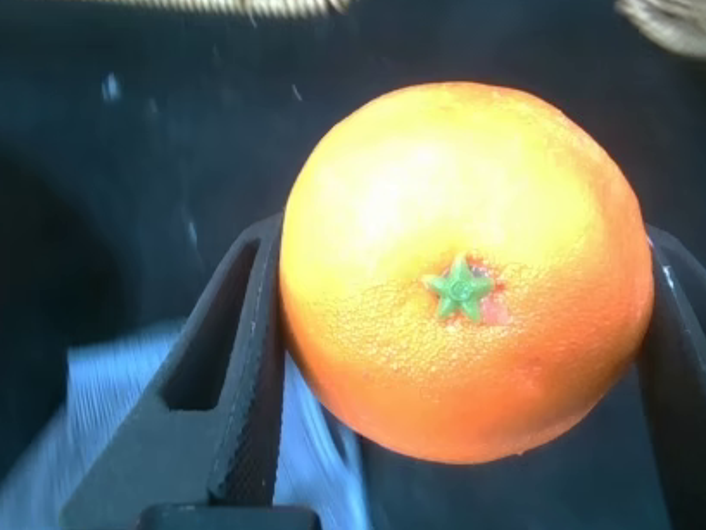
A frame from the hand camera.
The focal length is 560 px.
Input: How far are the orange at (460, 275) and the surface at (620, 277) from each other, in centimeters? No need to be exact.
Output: 3cm
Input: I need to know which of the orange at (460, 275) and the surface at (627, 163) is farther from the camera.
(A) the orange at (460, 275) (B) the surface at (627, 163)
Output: (B)
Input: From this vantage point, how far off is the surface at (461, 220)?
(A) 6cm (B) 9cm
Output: (B)
